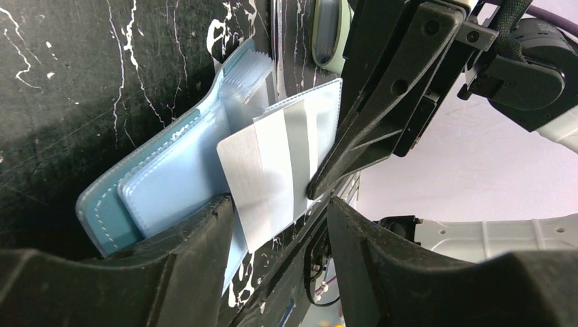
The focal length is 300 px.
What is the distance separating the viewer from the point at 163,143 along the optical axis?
11.2 cm

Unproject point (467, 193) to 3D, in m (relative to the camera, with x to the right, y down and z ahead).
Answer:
(0.410, 0.061, 0.652)

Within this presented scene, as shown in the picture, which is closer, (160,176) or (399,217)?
(160,176)

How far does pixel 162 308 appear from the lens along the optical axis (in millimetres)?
64

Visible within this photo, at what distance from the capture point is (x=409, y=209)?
72.0 cm

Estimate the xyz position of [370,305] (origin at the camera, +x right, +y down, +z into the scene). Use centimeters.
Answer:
(2.2, 3.6, 7.5)

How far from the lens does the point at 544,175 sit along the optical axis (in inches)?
22.88

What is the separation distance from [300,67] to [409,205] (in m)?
0.55

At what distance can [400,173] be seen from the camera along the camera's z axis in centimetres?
70.1

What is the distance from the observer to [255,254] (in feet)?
0.84

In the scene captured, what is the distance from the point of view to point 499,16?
20.6cm

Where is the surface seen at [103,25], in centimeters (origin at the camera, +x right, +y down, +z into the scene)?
(-6.6, -5.1, 10.6)

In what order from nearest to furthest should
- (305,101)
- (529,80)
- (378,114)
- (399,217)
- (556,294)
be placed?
1. (556,294)
2. (305,101)
3. (378,114)
4. (529,80)
5. (399,217)

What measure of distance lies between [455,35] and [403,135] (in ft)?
0.23

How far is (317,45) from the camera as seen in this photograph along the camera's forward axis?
1.019 feet

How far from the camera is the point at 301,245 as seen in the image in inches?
15.16

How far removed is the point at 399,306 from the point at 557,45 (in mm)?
248

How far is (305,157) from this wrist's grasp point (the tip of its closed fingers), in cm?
2.8

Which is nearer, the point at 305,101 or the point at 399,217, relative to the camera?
the point at 305,101

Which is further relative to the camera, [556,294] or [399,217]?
[399,217]

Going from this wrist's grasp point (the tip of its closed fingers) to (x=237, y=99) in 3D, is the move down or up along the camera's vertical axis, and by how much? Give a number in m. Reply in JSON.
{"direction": "up", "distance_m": 0.050}

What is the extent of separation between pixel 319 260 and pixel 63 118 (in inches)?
16.10

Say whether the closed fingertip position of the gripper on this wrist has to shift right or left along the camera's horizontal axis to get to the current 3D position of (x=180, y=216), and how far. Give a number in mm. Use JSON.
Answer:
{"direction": "left", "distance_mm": 41}

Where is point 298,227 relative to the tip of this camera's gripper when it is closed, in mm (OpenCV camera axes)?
(20, 56, 207)

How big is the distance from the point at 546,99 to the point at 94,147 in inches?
11.07

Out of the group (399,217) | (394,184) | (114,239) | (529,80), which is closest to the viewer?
(114,239)

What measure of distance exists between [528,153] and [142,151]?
28.30 inches
